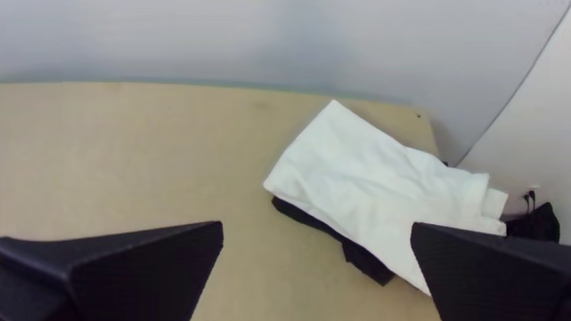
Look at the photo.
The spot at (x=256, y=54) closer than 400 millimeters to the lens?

No

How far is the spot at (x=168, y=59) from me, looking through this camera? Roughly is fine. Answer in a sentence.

It's about 561 millimeters away.

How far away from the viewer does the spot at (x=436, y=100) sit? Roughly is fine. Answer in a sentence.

It's 644 millimeters away.

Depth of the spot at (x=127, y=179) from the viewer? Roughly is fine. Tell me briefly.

About 425 millimeters.

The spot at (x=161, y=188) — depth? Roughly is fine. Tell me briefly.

About 422 millimeters from the camera.

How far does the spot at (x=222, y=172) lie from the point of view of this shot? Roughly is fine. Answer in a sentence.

It's 445 millimeters away.

